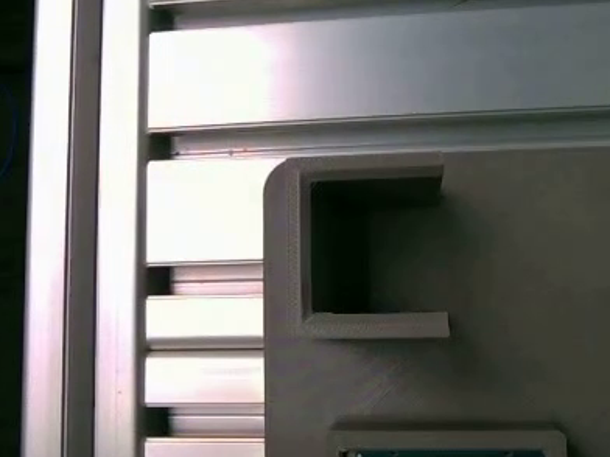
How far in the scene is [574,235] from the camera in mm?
137

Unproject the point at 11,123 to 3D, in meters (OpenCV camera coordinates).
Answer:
(-0.538, -0.193, 1.170)

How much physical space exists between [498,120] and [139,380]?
12.6 centimetres

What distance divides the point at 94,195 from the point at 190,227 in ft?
0.100

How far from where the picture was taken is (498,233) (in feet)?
0.452

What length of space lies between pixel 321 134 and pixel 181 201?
0.046m

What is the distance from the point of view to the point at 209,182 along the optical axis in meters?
0.187

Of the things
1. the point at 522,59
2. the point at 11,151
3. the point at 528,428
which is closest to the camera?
the point at 528,428

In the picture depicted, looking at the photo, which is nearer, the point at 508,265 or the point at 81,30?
the point at 508,265

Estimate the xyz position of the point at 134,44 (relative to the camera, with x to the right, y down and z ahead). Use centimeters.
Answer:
(-5.1, -5.6, 19.0)

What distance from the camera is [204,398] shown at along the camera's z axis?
0.176 m

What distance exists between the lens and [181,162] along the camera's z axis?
188 mm

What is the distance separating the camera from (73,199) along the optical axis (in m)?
0.184

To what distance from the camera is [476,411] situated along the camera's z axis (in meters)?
0.130

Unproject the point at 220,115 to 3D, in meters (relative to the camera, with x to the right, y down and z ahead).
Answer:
(-0.025, -0.034, 0.189)

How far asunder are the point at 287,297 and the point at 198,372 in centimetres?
5.2

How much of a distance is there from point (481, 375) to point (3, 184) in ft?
3.905

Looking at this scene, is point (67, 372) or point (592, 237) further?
point (67, 372)

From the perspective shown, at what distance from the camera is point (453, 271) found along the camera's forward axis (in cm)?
13.6

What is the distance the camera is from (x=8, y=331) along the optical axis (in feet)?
3.712

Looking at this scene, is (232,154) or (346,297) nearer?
(346,297)

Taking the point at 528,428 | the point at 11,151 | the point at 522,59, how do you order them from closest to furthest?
the point at 528,428
the point at 522,59
the point at 11,151

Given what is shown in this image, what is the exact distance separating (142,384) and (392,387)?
0.078 m
